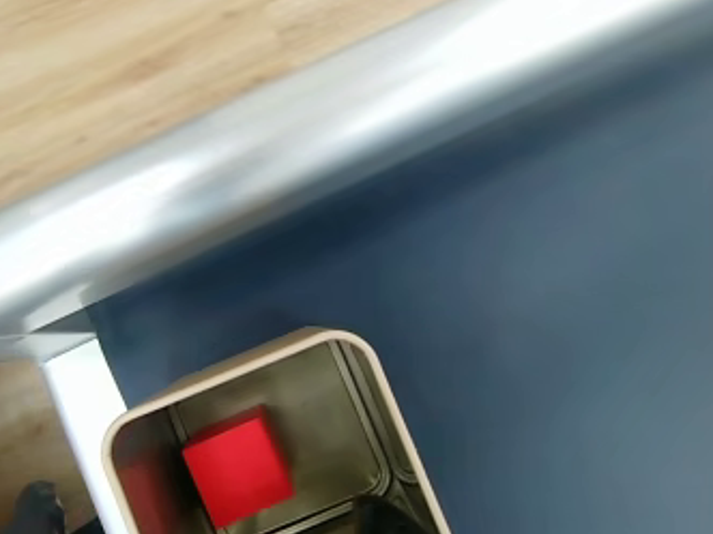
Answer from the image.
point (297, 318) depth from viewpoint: 212 mm
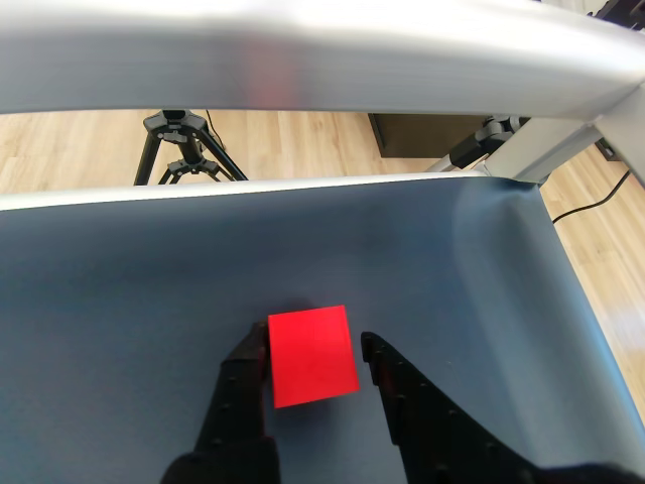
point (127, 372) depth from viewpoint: 123 mm
